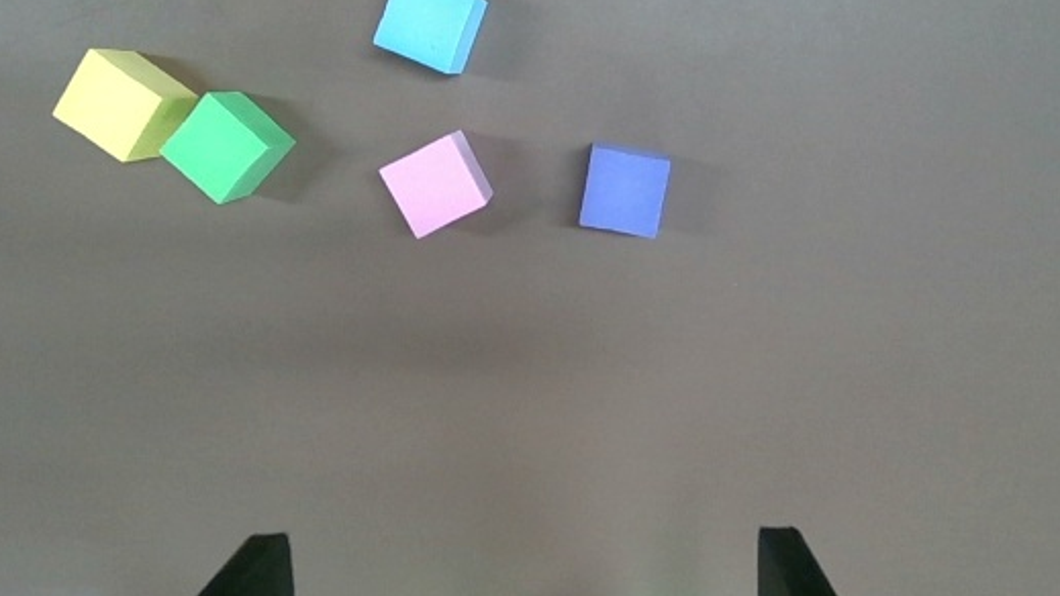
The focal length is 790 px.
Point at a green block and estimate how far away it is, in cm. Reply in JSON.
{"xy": [227, 145], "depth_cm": 59.3}
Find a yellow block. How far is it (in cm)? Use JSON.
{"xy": [121, 101], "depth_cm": 58.5}
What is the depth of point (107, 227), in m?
0.667
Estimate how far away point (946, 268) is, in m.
0.663
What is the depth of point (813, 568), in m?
0.128
